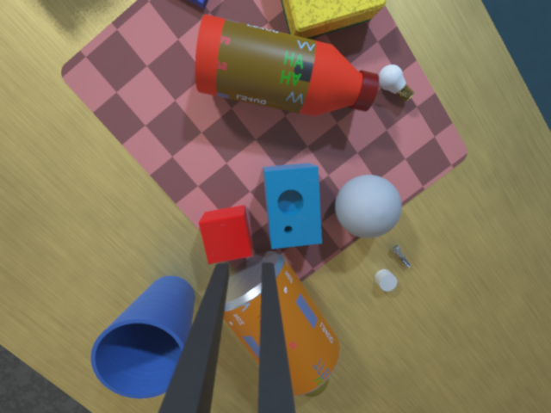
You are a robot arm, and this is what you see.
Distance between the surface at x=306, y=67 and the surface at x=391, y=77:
8.6 cm
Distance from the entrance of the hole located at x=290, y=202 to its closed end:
1.1 cm
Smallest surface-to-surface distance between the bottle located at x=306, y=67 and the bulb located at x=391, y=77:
1.3 cm
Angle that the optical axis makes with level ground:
76 degrees
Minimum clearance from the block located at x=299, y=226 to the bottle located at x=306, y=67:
4.0 cm
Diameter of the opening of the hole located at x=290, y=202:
2.2 cm
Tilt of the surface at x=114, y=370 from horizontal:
83 degrees
